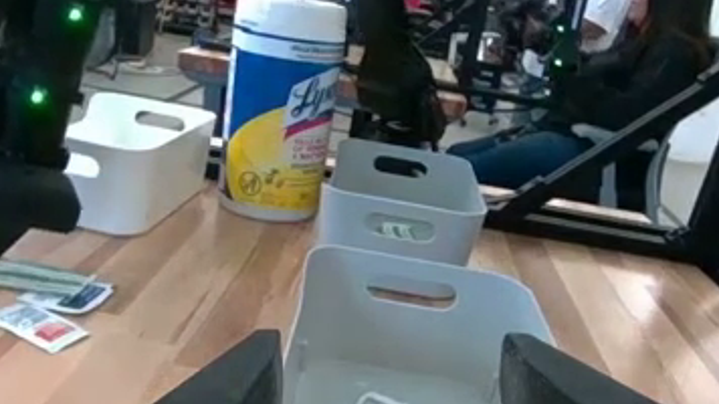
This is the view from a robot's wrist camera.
1. Of pixel column 691, row 402 and pixel column 550, row 203, which is a longer way from the camera?
[1] pixel column 550, row 203
[2] pixel column 691, row 402
[1]
2. which is nearer, pixel column 701, row 186 or pixel column 150, row 176
[1] pixel column 701, row 186
[2] pixel column 150, row 176
[2]
3. Estimate the distance between the camera and pixel column 667, row 320.
[1] 0.61 metres
[2] 0.43 metres
[1]
4. Along the viewing direction, how far away is pixel column 128, row 267?
[1] 0.54 metres
[2] 1.69 metres
[3] 0.31 metres
[4] 0.96 metres
[1]
5. Does the gap between the lens and pixel column 204, row 67 exceed 0.8 metres?
[1] Yes
[2] No
[1]
6. Could you tell me how far apart pixel column 204, row 67 and pixel column 550, row 203 really are?
[1] 1.47 metres
[2] 2.82 metres
[1]
